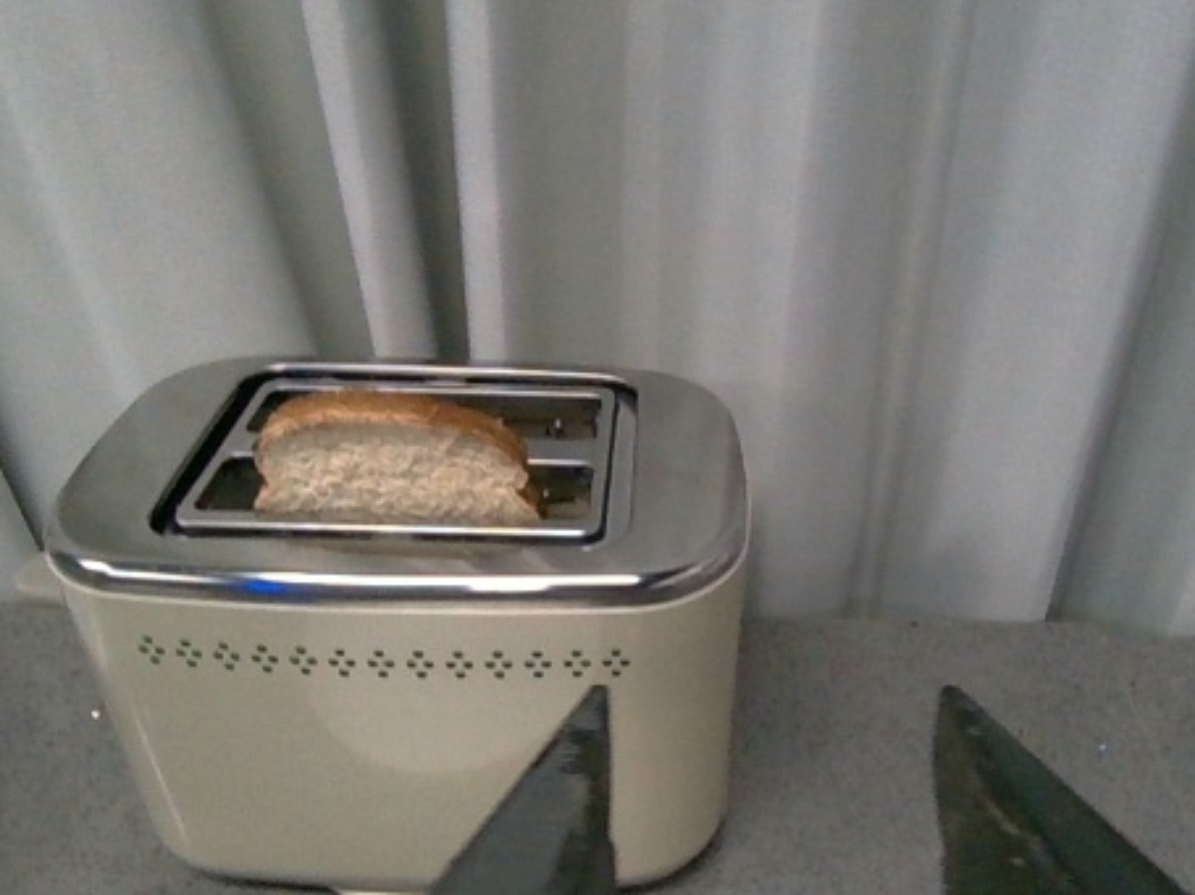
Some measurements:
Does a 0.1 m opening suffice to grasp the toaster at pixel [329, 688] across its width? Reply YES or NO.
NO
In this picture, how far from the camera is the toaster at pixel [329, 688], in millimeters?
363 mm
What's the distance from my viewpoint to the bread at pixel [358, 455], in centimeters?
35.1 cm
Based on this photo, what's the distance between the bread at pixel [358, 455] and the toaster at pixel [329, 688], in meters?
0.083 m
